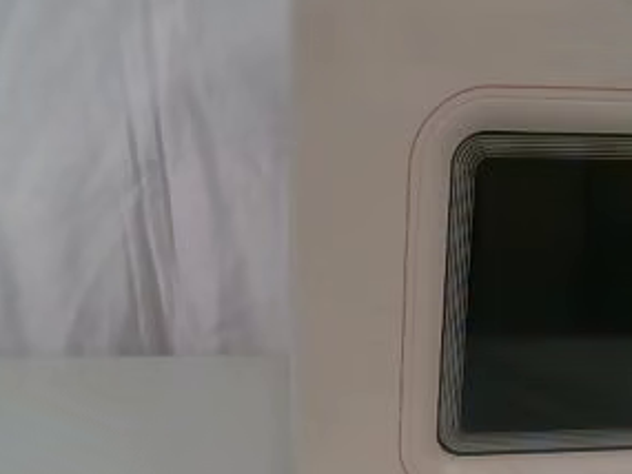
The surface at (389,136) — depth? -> roughly 11.7 in
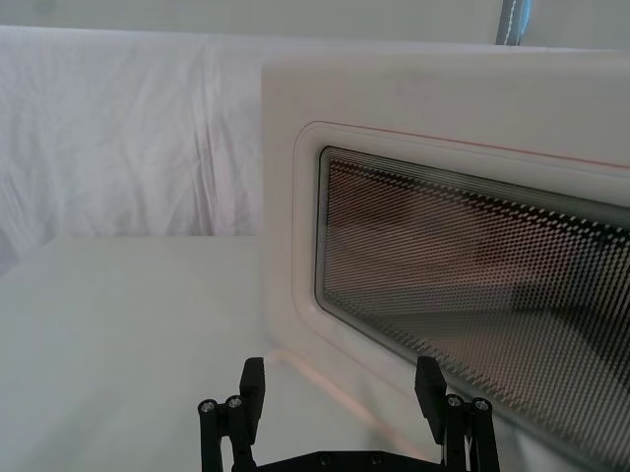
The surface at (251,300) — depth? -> roughly 18.0 in
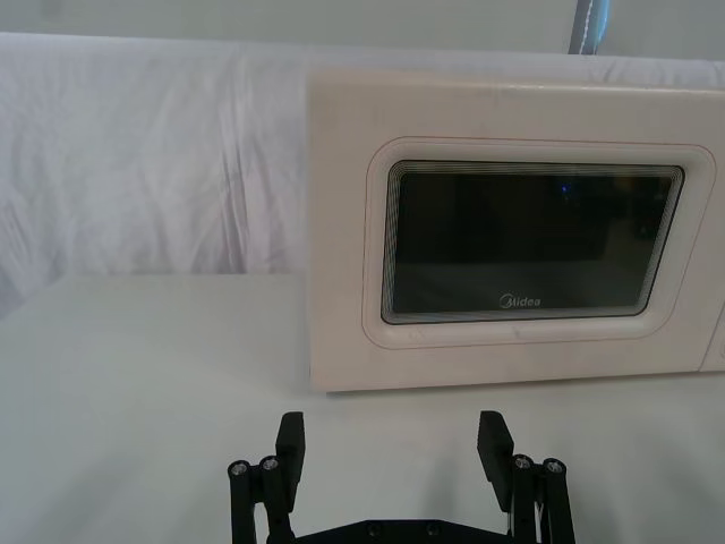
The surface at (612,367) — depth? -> roughly 15.6 in
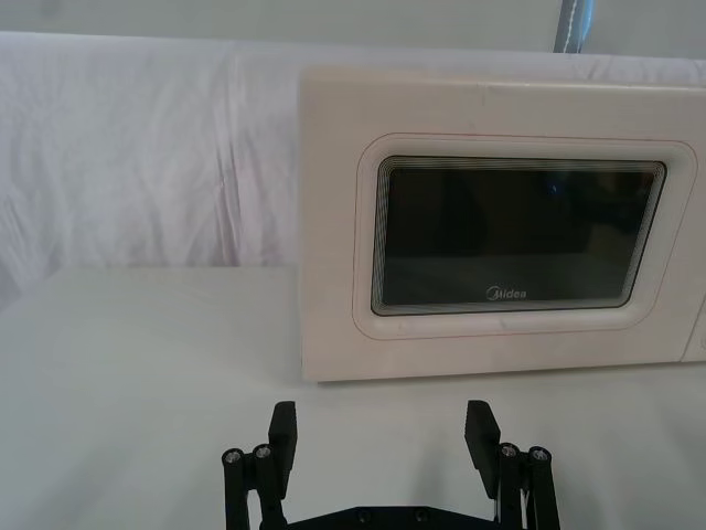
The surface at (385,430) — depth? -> roughly 13.2 in
